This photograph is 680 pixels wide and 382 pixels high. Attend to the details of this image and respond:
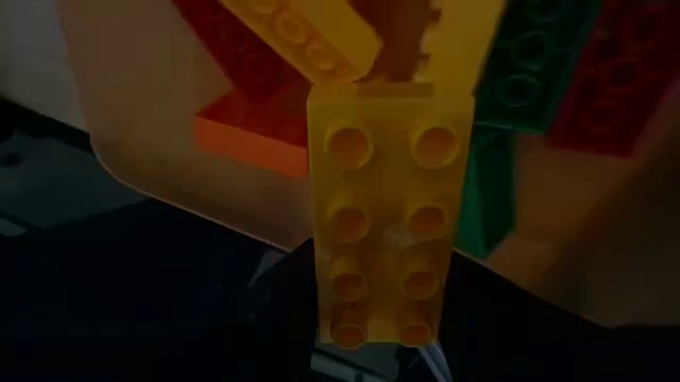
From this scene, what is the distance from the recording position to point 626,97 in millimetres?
130

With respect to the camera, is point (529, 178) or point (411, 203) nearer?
point (411, 203)

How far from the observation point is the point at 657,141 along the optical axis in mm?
147

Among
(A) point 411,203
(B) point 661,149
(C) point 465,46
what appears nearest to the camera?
(A) point 411,203

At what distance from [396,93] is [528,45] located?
0.09m

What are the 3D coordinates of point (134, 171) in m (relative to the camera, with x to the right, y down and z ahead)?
(-0.102, -0.010, 0.167)

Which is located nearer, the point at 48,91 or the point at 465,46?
the point at 465,46

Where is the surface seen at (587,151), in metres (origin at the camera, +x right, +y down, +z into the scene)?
(0.103, -0.017, 0.144)

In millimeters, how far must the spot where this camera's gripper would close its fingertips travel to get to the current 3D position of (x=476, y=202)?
70

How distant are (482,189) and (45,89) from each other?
294 millimetres

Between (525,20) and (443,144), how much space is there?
0.09 meters

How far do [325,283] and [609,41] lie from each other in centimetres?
13.0

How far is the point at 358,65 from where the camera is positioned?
13.0 cm

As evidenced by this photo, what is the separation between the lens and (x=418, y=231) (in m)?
0.08

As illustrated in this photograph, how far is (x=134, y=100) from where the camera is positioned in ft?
0.54

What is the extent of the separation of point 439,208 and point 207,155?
0.15 metres

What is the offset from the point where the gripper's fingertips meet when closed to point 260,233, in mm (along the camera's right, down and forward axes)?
(-49, 1, 55)

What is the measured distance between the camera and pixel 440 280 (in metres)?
0.08

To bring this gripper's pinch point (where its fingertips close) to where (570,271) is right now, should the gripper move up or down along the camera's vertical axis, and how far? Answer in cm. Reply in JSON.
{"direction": "down", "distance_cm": 2.4}

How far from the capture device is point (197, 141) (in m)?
0.18

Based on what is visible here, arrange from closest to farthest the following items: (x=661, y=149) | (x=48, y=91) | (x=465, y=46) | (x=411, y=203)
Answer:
(x=411, y=203) < (x=465, y=46) < (x=661, y=149) < (x=48, y=91)

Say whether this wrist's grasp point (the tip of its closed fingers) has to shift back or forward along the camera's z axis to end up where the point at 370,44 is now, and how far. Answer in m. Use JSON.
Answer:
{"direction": "forward", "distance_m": 0.021}

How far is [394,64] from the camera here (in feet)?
0.51

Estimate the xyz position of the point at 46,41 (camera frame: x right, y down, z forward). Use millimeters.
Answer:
(-187, -95, 216)

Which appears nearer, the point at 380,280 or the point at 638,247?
the point at 380,280

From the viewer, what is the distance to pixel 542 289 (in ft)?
0.66

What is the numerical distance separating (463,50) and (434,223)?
76 millimetres
